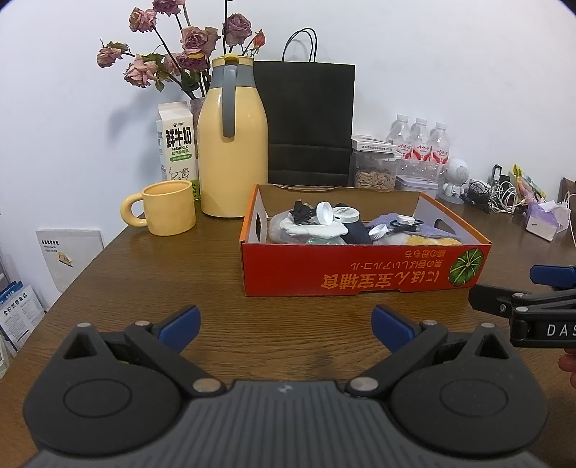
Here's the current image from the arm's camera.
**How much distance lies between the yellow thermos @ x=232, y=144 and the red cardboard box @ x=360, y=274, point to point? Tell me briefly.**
Roughly 12.2 inches.

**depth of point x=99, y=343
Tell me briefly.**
2.7 inches, roughly.

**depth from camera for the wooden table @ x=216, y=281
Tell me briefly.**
13.0 inches.

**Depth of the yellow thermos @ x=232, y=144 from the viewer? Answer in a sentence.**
I'd say 17.4 inches.

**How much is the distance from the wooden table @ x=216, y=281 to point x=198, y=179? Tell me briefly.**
Around 13.4 inches, point to point.

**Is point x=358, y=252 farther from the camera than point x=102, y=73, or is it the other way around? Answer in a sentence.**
Point x=102, y=73 is farther.

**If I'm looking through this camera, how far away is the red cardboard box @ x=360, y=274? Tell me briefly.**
Approximately 11.4 inches.

